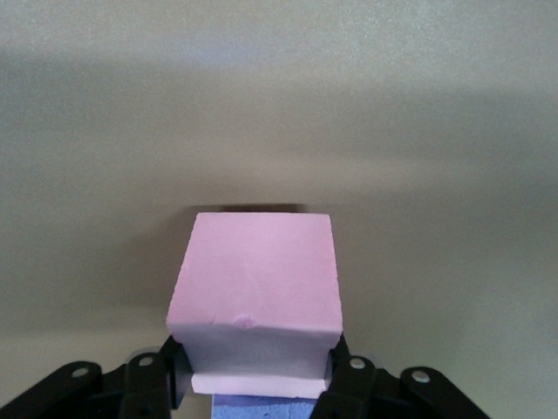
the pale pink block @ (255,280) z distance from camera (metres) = 0.13
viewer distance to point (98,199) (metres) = 0.16
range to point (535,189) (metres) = 0.19
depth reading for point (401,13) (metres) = 0.15
